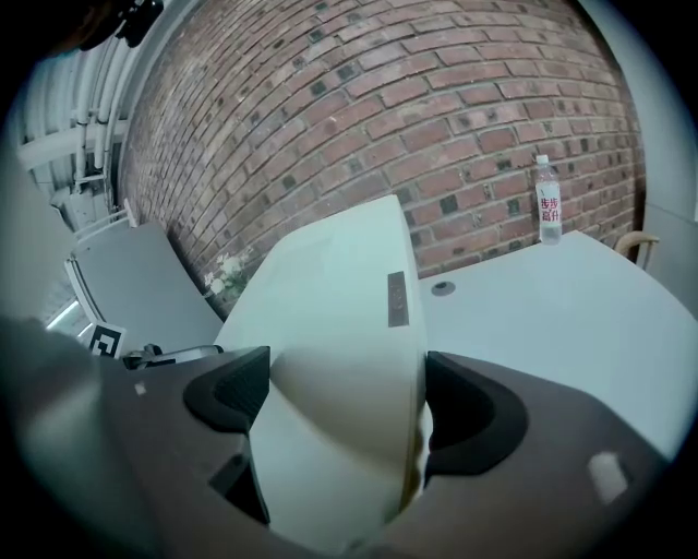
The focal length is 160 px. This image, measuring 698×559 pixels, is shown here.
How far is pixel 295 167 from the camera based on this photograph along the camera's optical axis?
392 mm

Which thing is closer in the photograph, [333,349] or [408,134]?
[333,349]

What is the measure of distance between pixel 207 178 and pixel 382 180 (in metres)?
0.638

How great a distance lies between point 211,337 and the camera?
717mm

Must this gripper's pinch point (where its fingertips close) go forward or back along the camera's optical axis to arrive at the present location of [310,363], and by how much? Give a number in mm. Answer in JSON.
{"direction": "back", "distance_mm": 23}

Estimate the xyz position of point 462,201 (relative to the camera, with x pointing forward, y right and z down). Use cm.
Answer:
(33.6, 27.8, -17.6)

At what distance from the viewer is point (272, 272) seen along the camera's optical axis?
0.491 feet

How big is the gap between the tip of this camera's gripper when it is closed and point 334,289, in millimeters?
43

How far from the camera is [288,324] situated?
0.346 ft

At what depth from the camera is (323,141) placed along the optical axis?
1.130 feet

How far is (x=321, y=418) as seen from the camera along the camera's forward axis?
0.062 meters

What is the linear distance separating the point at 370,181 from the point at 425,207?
151mm

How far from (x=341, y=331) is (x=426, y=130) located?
441 mm

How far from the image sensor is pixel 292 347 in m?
0.095

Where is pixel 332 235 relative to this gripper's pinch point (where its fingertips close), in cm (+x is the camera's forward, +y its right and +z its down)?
(3.7, -0.8, -8.7)

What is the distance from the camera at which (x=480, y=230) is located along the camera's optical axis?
0.355 metres

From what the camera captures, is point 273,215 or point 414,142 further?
point 273,215

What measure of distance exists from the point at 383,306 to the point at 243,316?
0.400 ft

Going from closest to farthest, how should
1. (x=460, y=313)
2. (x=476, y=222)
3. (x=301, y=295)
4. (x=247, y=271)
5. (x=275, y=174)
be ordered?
1. (x=301, y=295)
2. (x=460, y=313)
3. (x=476, y=222)
4. (x=275, y=174)
5. (x=247, y=271)

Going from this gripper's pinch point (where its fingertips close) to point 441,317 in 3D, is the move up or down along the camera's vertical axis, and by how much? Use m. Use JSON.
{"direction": "down", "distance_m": 0.039}

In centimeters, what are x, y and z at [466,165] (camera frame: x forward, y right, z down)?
(29.4, 27.3, -25.1)

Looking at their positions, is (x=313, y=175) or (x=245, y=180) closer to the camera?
(x=313, y=175)

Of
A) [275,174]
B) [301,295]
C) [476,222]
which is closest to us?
[301,295]

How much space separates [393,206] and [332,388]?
0.450 feet

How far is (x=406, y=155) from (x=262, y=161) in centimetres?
39.8

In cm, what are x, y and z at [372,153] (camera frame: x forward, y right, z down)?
(33.7, 5.6, -28.4)

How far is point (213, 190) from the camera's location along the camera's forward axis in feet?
1.578
